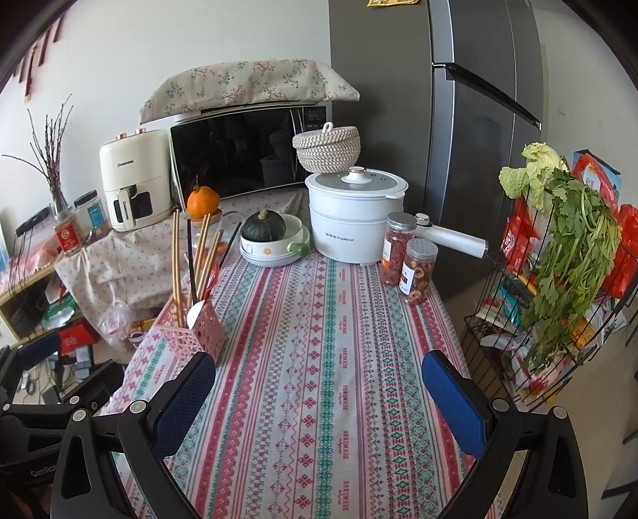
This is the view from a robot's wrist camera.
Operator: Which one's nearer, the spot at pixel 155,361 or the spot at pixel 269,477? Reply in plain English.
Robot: Depth-wise, of the spot at pixel 155,361 and the spot at pixel 269,477, the nearer is the spot at pixel 269,477.
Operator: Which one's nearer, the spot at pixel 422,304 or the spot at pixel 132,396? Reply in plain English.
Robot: Depth-wise, of the spot at pixel 422,304 and the spot at pixel 132,396, the nearer is the spot at pixel 132,396.
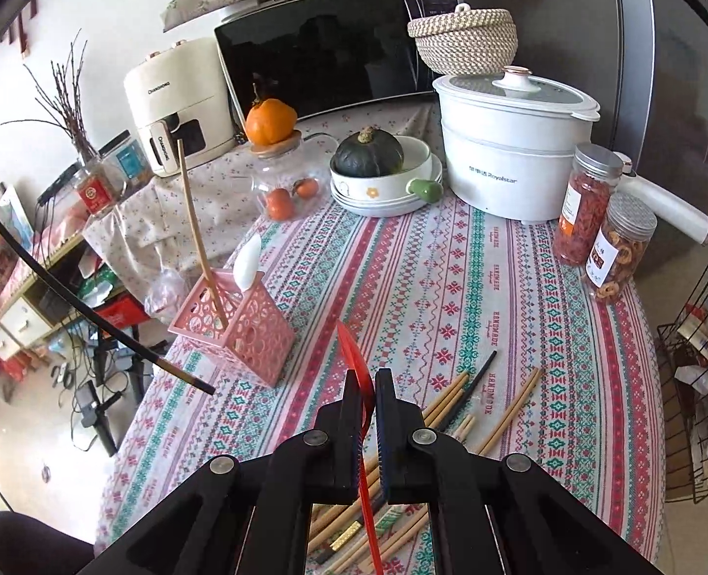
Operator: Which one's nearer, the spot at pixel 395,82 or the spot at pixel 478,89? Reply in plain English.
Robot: Depth-wise, of the spot at pixel 395,82 and the spot at pixel 478,89, the nearer is the spot at pixel 478,89.
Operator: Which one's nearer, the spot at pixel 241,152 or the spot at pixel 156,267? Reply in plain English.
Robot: Depth-wise, of the spot at pixel 241,152 and the spot at pixel 156,267, the nearer is the spot at pixel 241,152.
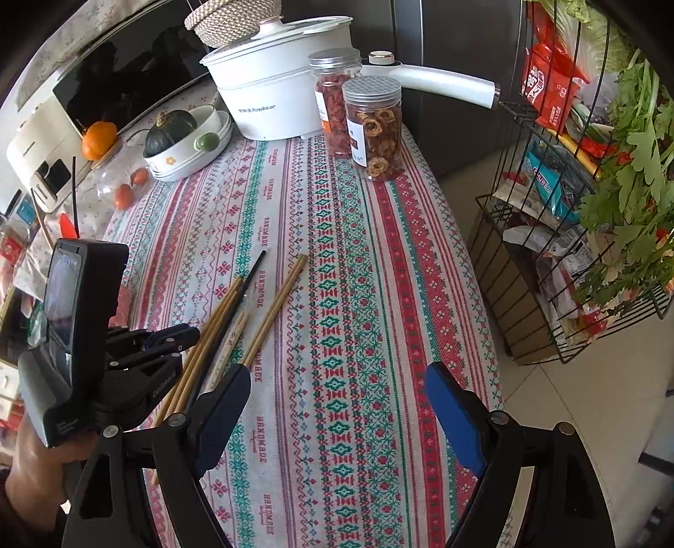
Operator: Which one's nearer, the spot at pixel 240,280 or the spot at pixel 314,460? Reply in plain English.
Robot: Depth-wise, of the spot at pixel 240,280 and the spot at pixel 314,460, the nearer is the spot at pixel 314,460.
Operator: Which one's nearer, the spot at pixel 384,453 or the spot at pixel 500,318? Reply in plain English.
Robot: Depth-wise, of the spot at pixel 384,453 and the spot at pixel 500,318, the nearer is the spot at pixel 384,453.
